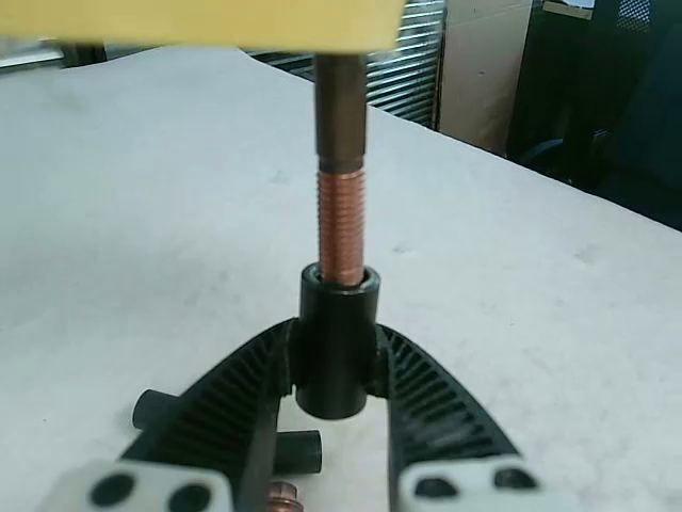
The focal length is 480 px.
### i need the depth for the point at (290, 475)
8.2 inches.

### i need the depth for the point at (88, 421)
8.7 inches.

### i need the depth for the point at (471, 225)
14.6 inches.

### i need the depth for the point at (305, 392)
5.2 inches.

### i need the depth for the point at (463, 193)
16.2 inches.

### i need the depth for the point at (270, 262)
12.4 inches.

